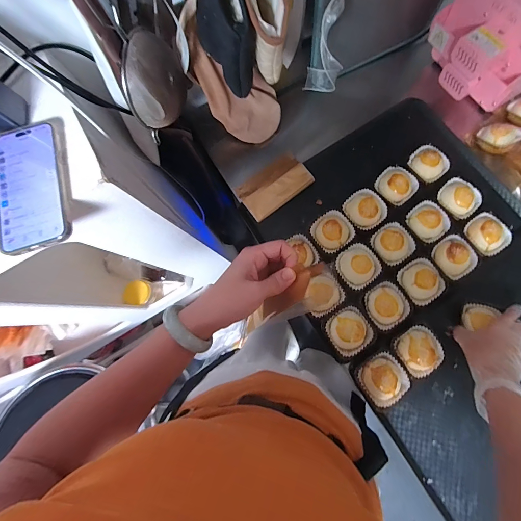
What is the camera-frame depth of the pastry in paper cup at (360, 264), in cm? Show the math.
Edges: (343, 250), (371, 283)
True size across the view ≈ 7.1 cm
Size in the image = √((371 - 343)² + (283 - 250)²) = 43 px
Focal length ≈ 310 px
Depth = focal length × true size / size in the image = 310 × 7.1 / 43 = 51.2 cm
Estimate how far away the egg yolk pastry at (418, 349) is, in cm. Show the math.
Edges: (407, 330), (434, 370)
True size across the view ≈ 7.9 cm
Size in the image = √((434 - 407)² + (370 - 330)²) = 48 px
Depth = focal length × true size / size in the image = 310 × 7.9 / 48 = 51.0 cm
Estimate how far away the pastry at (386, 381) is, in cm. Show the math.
Edges: (365, 361), (398, 401)
True size across the view ≈ 8.2 cm
Size in the image = √((398 - 365)² + (401 - 361)²) = 52 px
Depth = focal length × true size / size in the image = 310 × 8.2 / 52 = 48.9 cm
